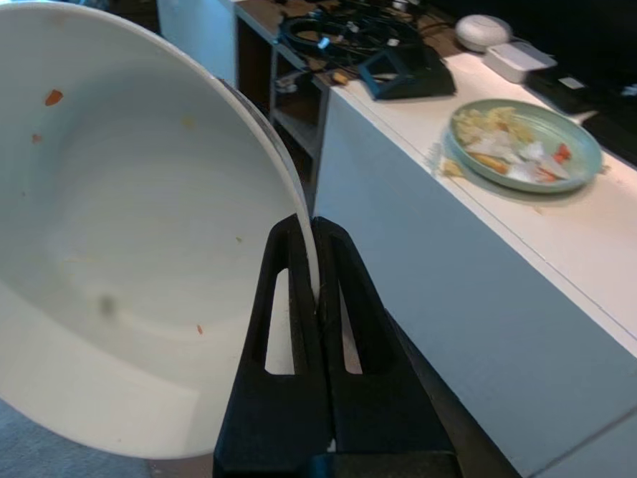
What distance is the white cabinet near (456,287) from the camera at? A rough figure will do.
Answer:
approx. 66 centimetres
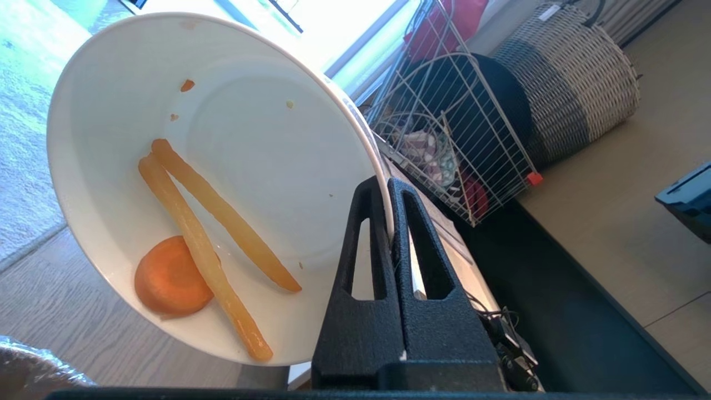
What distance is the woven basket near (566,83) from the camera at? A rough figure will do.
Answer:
approx. 89 centimetres
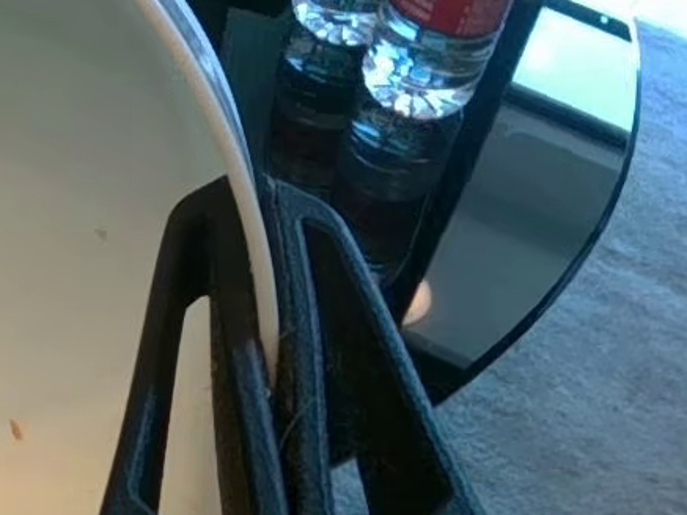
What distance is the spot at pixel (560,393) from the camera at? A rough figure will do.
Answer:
approx. 105 centimetres
